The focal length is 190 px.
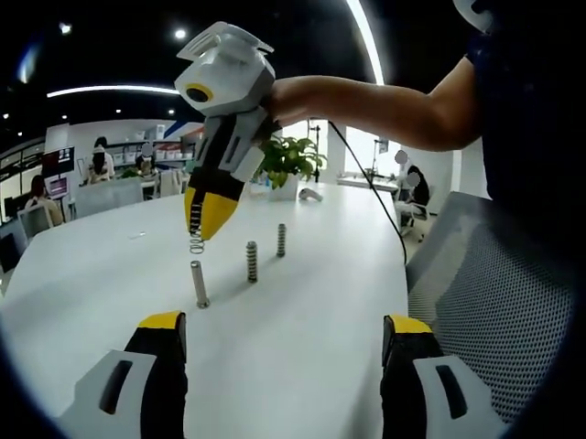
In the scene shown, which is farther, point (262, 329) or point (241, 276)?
point (241, 276)

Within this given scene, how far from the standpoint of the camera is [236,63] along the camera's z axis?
0.110m

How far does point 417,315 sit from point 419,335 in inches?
7.74

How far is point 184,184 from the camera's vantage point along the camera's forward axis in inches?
104.23

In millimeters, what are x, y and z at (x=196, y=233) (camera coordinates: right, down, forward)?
(-91, 7, 175)

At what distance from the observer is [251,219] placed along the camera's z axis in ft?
1.875

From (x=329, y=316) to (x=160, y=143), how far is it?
5273 mm

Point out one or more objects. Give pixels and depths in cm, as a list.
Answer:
- spring [196,230]: 17.6 cm
- potted plant [288,165]: 83.7 cm

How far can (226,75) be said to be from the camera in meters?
0.112

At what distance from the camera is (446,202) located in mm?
256

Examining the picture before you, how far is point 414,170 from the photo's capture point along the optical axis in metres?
2.550

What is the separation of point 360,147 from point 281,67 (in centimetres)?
275.6

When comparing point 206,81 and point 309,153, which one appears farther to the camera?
point 309,153

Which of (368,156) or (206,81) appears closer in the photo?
(206,81)

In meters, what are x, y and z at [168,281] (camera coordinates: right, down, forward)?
(-0.176, 0.081, 0.236)

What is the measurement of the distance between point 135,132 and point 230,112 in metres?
5.273

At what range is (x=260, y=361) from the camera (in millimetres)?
137

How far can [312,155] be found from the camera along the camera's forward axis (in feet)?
2.882
